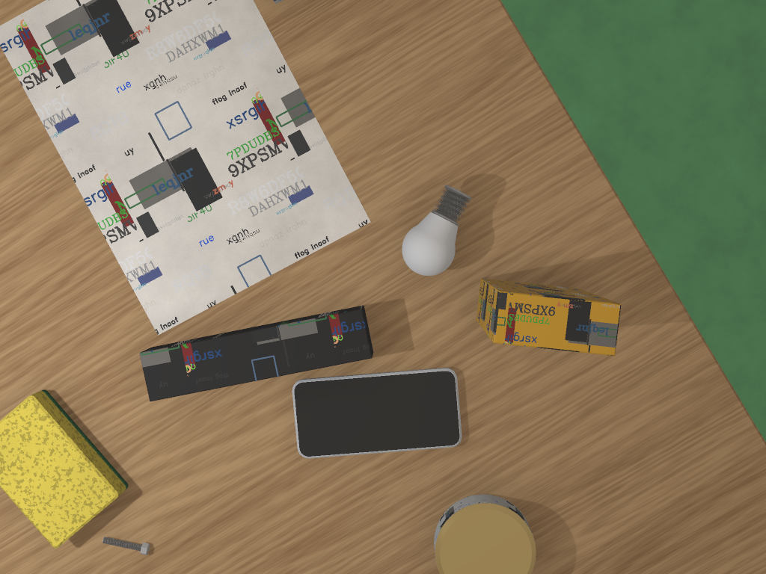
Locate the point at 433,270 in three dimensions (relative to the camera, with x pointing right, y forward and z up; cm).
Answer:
(4.2, 77.2, 1.3)

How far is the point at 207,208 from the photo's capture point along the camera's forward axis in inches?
31.84

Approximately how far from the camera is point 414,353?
0.813 meters

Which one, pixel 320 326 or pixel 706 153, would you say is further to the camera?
pixel 706 153

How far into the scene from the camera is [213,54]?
800 millimetres

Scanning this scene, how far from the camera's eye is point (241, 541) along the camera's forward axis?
82.7 cm

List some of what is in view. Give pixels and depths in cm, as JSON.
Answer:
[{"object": "box", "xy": [256, 353], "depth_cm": 77.7}]

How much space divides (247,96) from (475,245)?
23.3cm

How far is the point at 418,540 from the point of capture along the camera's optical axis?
823 mm

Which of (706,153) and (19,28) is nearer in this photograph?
(19,28)

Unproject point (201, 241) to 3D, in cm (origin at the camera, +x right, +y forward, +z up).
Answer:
(-15.7, 81.1, 3.9)

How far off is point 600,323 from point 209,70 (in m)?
0.397

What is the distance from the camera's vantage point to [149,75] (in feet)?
2.634

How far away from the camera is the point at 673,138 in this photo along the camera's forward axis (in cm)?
142.8

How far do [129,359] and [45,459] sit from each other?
10.8 cm

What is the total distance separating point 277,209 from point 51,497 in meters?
0.311

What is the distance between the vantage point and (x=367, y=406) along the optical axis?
0.808m

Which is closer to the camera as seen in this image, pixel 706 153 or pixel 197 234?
pixel 197 234
